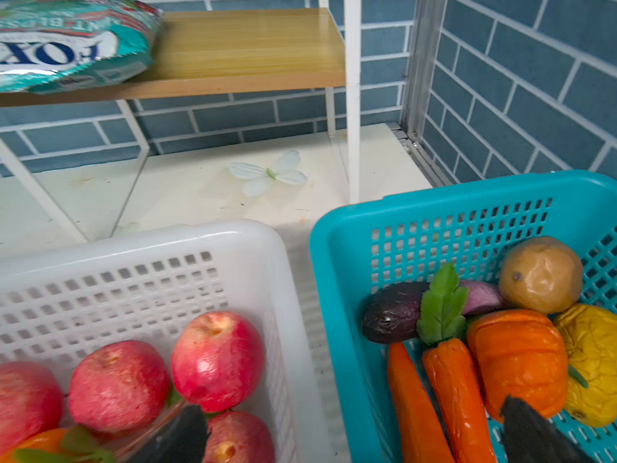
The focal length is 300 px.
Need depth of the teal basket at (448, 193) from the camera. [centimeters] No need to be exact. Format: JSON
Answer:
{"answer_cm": 23}
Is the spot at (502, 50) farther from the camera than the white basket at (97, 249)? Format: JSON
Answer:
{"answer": true}
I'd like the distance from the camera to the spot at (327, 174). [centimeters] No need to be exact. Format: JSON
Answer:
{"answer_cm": 44}
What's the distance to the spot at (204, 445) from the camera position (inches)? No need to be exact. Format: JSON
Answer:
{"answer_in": 4}
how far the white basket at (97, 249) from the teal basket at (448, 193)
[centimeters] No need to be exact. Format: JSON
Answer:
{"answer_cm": 25}
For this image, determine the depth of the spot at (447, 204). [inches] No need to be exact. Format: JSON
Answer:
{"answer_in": 9}
